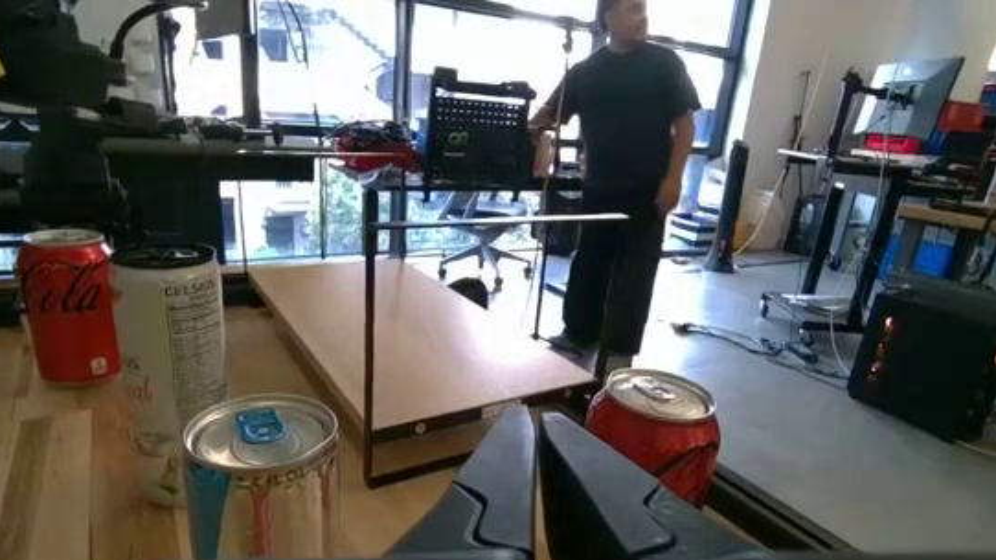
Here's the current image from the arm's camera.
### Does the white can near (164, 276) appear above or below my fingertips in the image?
above

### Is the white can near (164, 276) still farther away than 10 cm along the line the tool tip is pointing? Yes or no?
yes

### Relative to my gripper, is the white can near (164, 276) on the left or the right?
left

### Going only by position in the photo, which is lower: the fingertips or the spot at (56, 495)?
the spot at (56, 495)

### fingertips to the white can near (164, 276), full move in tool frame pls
left 18.3 cm, down 2.7 cm and forward 20.6 cm

